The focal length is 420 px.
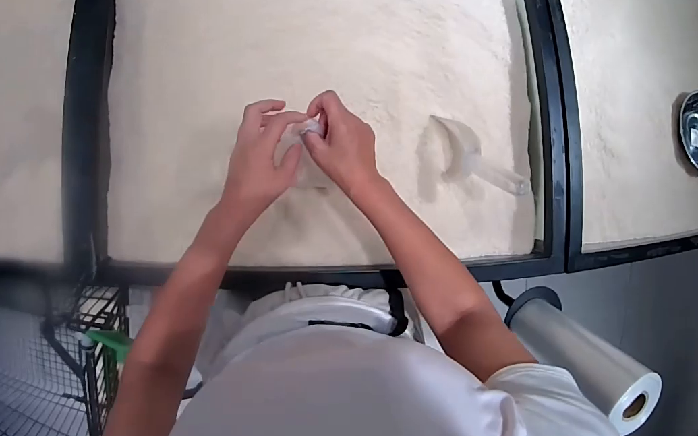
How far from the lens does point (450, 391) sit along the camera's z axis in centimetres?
25.8

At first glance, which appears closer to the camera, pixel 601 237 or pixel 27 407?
pixel 601 237

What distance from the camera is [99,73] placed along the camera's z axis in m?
0.57

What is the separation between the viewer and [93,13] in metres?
0.55

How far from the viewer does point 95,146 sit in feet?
1.88

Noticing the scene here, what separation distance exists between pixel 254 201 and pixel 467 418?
0.31 metres

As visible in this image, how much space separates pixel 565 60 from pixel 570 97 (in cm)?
6.6

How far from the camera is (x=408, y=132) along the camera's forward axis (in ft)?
2.27

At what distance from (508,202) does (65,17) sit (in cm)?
86.5

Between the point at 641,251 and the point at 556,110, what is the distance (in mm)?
326

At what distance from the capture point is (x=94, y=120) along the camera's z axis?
567 mm

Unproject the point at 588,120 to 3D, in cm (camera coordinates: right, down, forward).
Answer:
(49.6, -18.1, 73.0)

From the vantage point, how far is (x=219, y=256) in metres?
0.43

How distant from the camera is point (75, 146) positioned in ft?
1.83

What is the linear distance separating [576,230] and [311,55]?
20.94 inches

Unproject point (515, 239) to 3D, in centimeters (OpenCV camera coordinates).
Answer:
(30.3, 4.4, 71.1)

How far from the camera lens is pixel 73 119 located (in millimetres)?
555

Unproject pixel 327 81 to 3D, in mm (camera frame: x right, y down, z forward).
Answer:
(-30, -214, 630)

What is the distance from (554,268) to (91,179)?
2.527 feet
